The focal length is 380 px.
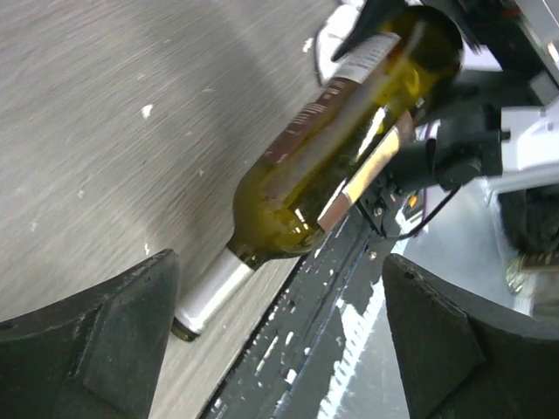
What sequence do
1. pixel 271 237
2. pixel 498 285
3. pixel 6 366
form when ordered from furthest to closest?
pixel 498 285 → pixel 271 237 → pixel 6 366

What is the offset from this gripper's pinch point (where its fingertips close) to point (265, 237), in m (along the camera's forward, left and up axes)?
(0.096, 0.009, 0.000)

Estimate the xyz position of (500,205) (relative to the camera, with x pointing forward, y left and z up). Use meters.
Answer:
(0.807, -0.479, 0.008)

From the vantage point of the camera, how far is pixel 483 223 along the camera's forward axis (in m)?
0.725

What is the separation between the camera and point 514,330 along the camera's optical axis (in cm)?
6.8

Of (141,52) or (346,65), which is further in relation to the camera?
(141,52)

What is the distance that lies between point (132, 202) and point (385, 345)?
33.2cm

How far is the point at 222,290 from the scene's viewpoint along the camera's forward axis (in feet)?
0.840

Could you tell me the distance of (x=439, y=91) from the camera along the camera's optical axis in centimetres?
26.9

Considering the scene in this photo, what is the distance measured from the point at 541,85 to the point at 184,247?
0.264m

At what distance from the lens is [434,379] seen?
95 millimetres

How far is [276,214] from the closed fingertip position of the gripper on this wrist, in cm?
9.5

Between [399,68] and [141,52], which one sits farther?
[141,52]

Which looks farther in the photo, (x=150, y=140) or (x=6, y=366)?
(x=150, y=140)

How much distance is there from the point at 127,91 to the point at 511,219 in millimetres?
792

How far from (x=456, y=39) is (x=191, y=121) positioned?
0.685 ft

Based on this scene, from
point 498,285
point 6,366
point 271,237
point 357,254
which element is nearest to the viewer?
point 6,366

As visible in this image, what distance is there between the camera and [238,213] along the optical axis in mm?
253

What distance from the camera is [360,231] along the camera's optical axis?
0.448 meters

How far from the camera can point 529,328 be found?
0.070 m

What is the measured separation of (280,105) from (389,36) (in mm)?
157

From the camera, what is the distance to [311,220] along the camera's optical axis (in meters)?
0.246

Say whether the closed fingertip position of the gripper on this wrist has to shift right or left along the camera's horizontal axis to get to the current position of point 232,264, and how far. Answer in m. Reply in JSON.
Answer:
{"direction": "left", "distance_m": 0.031}

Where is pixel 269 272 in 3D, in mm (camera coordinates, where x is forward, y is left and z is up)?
(347, 9, -58)

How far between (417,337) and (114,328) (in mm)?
82

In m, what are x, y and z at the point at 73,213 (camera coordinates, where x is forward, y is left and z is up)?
(0.245, 0.133, -0.003)

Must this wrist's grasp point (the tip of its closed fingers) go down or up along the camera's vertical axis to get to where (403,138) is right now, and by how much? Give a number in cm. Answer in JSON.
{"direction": "up", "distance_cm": 6.9}
